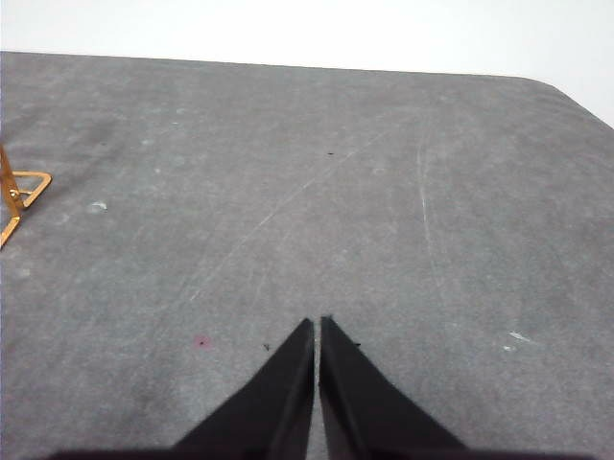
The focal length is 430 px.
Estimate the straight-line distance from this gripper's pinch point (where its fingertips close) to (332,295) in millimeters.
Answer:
161

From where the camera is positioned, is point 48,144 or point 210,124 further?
point 210,124

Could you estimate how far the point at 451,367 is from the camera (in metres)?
0.24

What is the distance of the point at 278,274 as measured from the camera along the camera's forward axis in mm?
296

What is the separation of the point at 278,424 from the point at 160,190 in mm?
327

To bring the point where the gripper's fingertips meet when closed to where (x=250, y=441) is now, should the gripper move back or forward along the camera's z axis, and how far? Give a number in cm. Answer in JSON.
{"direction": "back", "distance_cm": 5.5}

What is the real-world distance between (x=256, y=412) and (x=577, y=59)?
2.551 ft

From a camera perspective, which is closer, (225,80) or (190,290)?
(190,290)

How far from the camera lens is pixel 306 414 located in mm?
102

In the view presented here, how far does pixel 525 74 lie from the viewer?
678mm

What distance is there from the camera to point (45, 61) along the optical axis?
1.978 feet

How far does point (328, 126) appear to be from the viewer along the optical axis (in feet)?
1.62

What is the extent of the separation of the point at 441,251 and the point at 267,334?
15.1cm

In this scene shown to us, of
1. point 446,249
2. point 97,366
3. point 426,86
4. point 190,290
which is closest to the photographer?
point 97,366

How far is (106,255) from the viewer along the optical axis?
30.0 centimetres

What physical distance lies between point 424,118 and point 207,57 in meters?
0.34

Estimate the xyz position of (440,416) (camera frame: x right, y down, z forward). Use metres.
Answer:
(0.064, 0.096, 0.221)

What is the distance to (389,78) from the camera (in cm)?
64.9

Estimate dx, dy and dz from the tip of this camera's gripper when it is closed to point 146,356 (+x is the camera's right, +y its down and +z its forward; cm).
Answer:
(-9.3, 4.1, 11.4)

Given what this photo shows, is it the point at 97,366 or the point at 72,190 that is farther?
the point at 72,190

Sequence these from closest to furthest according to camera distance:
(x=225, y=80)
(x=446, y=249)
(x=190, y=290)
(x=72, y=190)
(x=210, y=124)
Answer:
(x=190, y=290) < (x=446, y=249) < (x=72, y=190) < (x=210, y=124) < (x=225, y=80)

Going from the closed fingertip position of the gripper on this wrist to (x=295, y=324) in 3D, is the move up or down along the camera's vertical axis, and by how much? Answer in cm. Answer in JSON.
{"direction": "down", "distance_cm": 2.9}

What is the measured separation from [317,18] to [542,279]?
483 millimetres

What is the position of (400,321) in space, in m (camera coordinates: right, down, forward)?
(0.053, 0.058, 0.269)

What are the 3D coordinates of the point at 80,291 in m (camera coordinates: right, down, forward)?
(-0.146, 0.039, 0.271)

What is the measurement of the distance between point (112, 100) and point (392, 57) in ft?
1.31

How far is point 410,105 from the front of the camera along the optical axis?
1.847 feet
